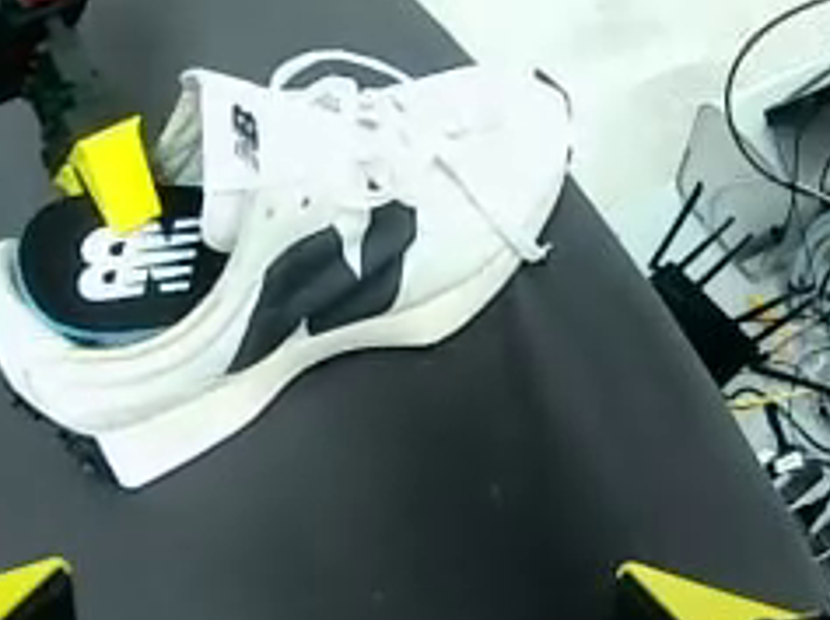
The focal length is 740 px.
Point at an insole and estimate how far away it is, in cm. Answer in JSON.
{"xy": [110, 285], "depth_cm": 26.9}
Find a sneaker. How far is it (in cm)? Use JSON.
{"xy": [379, 197], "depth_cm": 29.9}
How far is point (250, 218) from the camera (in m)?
0.265
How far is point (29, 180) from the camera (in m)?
0.435
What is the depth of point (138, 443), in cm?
31.7
